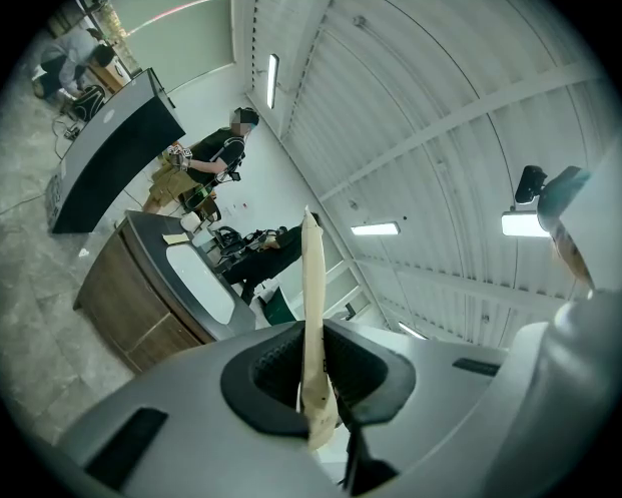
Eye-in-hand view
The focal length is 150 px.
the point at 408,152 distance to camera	1.38m.
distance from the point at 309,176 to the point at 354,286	3.45m.
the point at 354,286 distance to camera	4.63m.
